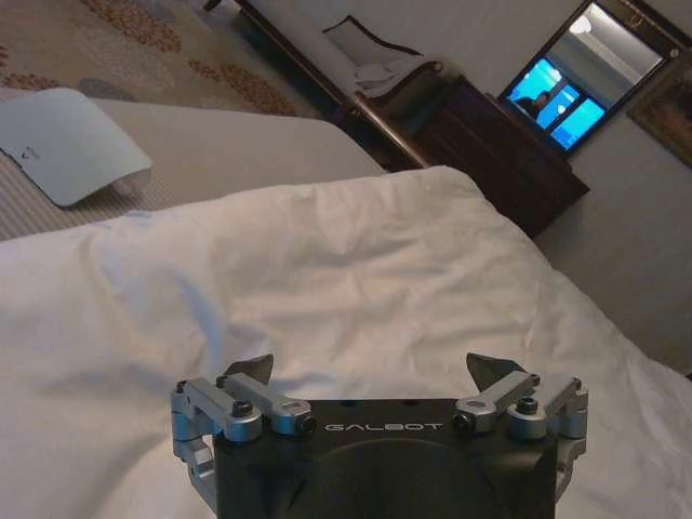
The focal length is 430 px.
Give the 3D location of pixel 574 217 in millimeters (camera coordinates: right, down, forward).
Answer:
(1681, -352, 3158)

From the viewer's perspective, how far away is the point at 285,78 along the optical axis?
10.456 ft

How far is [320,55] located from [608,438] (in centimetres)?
288.2

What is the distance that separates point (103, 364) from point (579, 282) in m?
3.537

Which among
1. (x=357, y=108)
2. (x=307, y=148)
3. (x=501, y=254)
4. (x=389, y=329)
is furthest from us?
(x=357, y=108)

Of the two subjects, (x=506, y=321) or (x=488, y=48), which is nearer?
(x=506, y=321)

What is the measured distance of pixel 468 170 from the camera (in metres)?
2.933

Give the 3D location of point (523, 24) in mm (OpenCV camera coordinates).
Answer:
(1233, -1694, 2978)

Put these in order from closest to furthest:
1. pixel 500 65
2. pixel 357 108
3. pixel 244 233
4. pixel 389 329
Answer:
pixel 244 233 → pixel 389 329 → pixel 357 108 → pixel 500 65

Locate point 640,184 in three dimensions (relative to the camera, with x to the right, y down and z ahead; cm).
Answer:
(202.9, -56.2, 294.3)

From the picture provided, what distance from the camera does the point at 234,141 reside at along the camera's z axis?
1.049m

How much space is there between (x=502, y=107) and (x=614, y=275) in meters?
1.494

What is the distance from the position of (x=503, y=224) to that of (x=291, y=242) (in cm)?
107.7

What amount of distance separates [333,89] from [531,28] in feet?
4.755

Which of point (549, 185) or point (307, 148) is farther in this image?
point (549, 185)

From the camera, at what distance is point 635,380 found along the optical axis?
113.2 centimetres

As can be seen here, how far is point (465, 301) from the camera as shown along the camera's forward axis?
0.773 m

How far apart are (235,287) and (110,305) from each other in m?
0.113

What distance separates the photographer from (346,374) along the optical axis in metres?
0.434

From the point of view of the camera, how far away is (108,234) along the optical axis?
34.0cm

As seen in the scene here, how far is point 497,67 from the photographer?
10.207 feet

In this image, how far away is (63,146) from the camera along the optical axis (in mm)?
602

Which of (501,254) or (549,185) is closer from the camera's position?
(501,254)
